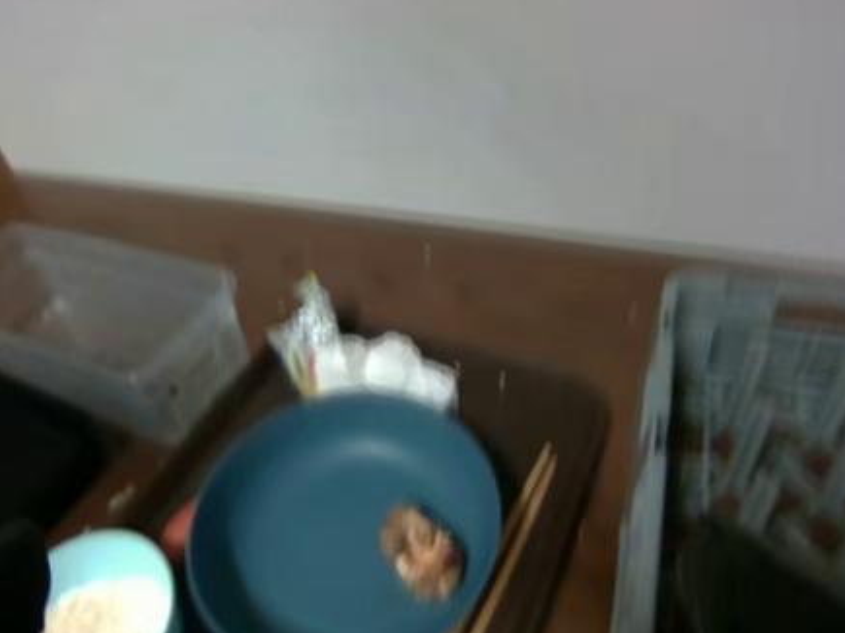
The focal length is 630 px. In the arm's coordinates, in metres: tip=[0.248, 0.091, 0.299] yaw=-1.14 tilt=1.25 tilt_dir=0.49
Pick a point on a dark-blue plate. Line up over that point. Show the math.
Dark-blue plate: at (313, 612)
Spot straight below the gripper: below the image
Offset right in the image ≈ -0.094 m
Offset up in the image ≈ 0.128 m
Image right, in the arm's axes = (cos(yaw), sin(yaw)) = (cos(-1.14), sin(-1.14)) = (0.418, -0.909)
Image up, in the arm's axes = (-sin(yaw), cos(yaw)) = (0.909, 0.418)
Move = offset right * image right + offset up * image up = -0.094 * (0.418, -0.909) + 0.128 * (0.909, 0.418) = (0.077, 0.139) m
Goal = tip + move = (0.248, 0.091) + (0.077, 0.139) = (0.325, 0.230) m
Length of the move = sqrt(0.077^2 + 0.139^2) = 0.159 m
Already lined up (within 0.02 m)? 0.159 >= 0.02, so no
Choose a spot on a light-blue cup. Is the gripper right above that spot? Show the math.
Light-blue cup: at (109, 554)
Spot straight below the gripper: below the image
Offset right in the image ≈ -0.224 m
Offset up in the image ≈ 0.159 m
Image right, in the arm's axes = (cos(yaw), sin(yaw)) = (cos(-1.14), sin(-1.14)) = (0.418, -0.909)
Image up, in the arm's axes = (-sin(yaw), cos(yaw)) = (0.909, 0.418)
Move = offset right * image right + offset up * image up = -0.224 * (0.418, -0.909) + 0.159 * (0.909, 0.418) = (0.051, 0.270) m
Goal = tip + move = (0.248, 0.091) + (0.051, 0.270) = (0.299, 0.361) m
Length of the move = sqrt(0.051^2 + 0.270^2) = 0.275 m
Lined up (within 0.02 m)? 0.275 >= 0.02, so no
